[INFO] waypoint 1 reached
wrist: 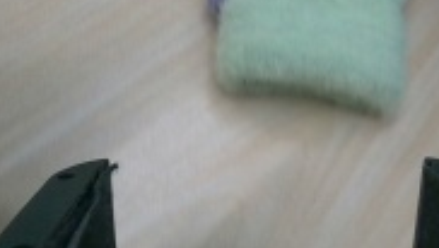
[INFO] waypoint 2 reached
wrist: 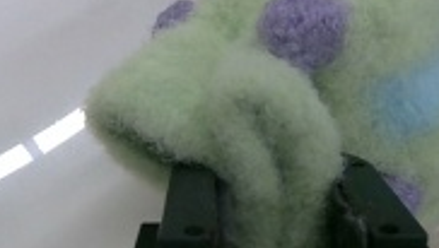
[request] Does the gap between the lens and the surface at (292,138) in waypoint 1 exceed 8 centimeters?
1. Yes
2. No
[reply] 1
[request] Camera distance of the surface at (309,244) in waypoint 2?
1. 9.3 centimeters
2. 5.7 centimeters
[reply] 1
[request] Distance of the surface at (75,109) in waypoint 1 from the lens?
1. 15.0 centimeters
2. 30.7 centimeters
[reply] 1
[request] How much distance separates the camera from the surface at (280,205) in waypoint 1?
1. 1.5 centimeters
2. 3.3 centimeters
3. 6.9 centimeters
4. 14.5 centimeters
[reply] 4
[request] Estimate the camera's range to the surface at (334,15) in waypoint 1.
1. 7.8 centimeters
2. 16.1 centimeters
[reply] 2
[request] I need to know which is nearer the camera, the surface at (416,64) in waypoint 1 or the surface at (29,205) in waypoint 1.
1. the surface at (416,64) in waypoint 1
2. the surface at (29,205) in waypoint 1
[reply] 2
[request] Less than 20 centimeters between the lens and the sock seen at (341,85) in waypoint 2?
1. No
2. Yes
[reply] 2
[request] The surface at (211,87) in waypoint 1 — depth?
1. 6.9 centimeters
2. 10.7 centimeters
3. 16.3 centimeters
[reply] 3
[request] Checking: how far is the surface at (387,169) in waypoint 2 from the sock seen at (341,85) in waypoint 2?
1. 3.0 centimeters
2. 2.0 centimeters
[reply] 2
